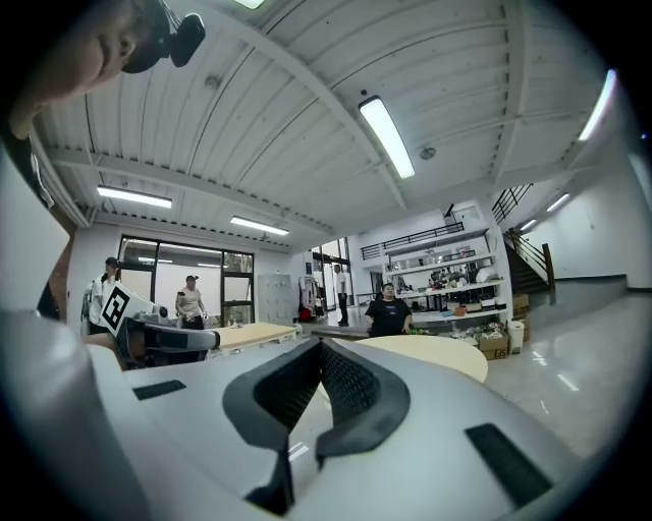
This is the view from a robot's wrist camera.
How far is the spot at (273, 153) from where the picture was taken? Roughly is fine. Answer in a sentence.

The camera depth at the spot at (273, 153) is 1.6 m.

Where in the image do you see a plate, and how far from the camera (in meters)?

I can't see the plate here.

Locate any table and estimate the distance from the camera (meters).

(438, 353), 0.7 m

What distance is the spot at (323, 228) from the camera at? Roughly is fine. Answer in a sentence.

The depth of the spot at (323, 228) is 3.8 m.

